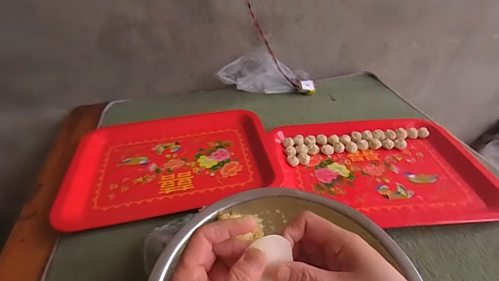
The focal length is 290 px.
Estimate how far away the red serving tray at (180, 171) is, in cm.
56.8
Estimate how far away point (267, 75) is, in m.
0.72
